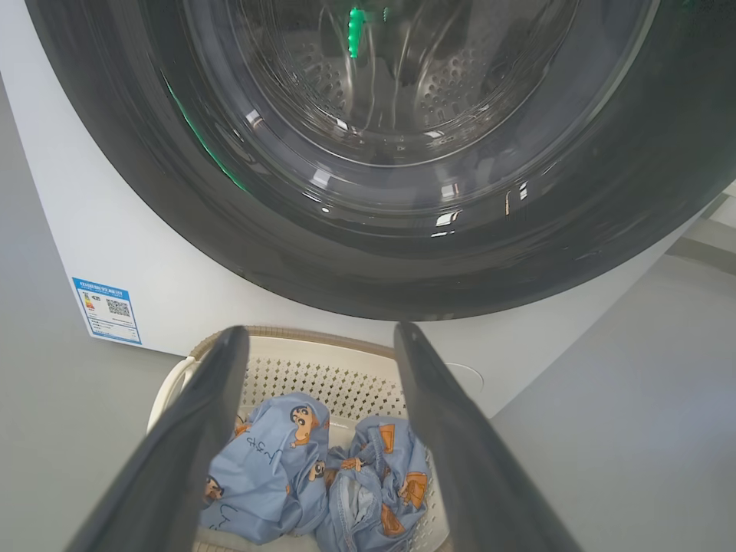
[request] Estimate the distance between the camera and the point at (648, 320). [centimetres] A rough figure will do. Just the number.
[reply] 93
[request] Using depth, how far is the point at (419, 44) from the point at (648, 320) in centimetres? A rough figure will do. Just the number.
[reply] 92
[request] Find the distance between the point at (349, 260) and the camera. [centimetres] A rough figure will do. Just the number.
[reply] 34
